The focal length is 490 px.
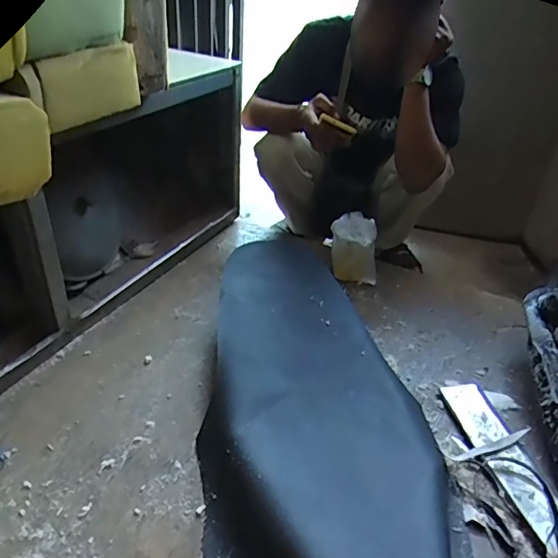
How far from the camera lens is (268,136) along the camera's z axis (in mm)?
1171

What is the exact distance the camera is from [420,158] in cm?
102.3

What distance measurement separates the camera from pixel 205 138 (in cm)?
114.4

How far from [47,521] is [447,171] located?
1.032 m

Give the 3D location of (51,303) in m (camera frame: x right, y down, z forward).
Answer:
(-0.391, 0.042, 0.843)

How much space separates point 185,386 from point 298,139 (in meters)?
0.620

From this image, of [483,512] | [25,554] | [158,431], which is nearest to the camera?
[25,554]

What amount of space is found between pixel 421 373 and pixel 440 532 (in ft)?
1.159

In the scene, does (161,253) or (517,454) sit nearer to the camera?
(517,454)

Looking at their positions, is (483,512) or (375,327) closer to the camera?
(483,512)

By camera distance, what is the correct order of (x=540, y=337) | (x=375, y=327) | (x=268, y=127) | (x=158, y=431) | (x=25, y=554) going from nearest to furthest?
(x=25, y=554), (x=158, y=431), (x=540, y=337), (x=375, y=327), (x=268, y=127)

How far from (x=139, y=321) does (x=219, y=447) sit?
1.222 feet

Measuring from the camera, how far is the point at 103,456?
71.4 cm

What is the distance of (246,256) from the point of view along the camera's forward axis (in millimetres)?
967

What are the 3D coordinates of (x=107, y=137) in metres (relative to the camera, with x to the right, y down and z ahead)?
(-0.357, -0.296, 1.025)

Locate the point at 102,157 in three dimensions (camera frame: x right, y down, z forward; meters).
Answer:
(-0.368, -0.254, 1.024)

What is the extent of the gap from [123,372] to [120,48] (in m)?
0.523

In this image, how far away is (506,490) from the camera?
2.315ft

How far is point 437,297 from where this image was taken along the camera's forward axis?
112.4cm

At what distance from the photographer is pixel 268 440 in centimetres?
67.6

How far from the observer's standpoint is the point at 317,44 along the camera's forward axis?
1071 mm

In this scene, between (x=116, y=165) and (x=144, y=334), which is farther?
(x=116, y=165)

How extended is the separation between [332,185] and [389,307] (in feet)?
1.400
